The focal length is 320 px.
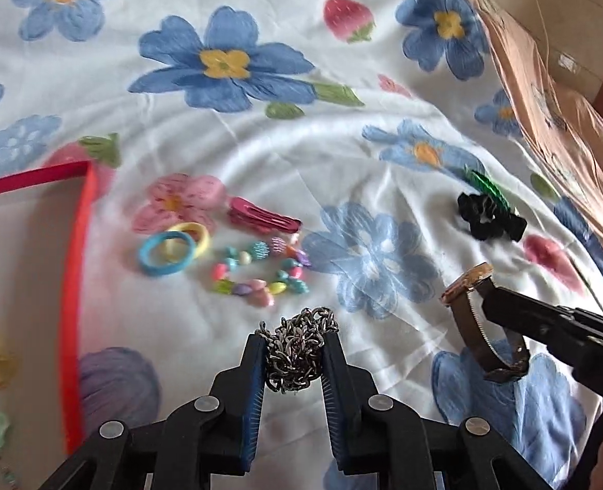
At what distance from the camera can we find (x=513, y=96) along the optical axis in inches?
22.17

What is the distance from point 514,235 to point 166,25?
1.786 ft

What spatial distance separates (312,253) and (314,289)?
31 millimetres

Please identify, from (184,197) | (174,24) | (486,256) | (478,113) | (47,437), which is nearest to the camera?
(47,437)

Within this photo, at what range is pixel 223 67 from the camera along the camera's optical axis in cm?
41.9

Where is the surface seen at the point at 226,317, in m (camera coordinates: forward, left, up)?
(0.188, 0.046, -0.044)

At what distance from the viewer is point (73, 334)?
138 mm

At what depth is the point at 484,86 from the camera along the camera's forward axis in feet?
1.810

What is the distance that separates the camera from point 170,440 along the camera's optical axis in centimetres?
6.0

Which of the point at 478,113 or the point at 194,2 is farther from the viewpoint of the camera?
the point at 478,113

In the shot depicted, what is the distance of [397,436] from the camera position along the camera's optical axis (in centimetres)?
6.4

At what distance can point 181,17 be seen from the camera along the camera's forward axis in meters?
0.379

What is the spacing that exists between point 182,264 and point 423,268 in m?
0.183

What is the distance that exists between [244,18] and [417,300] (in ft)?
1.658

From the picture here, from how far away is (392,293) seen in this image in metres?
0.225

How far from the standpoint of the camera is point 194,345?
0.552 feet

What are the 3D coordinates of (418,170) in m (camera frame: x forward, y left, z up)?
(0.328, -0.129, 0.082)

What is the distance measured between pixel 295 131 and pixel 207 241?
6.91 inches

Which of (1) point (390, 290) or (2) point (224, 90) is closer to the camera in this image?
(1) point (390, 290)

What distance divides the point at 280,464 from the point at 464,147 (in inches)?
18.48

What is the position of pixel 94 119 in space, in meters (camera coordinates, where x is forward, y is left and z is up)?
(0.298, 0.242, 0.153)

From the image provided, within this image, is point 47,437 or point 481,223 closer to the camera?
point 47,437

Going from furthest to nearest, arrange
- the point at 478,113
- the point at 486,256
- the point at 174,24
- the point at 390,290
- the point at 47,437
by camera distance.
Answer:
the point at 478,113 > the point at 174,24 > the point at 486,256 > the point at 390,290 > the point at 47,437
